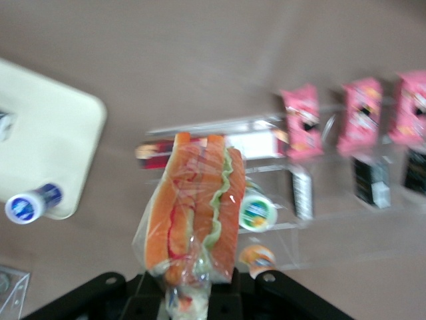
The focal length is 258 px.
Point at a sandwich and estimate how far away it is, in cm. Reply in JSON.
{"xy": [196, 207], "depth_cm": 12.3}
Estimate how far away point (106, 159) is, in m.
0.524
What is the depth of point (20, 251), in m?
0.558
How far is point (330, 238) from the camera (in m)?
0.569
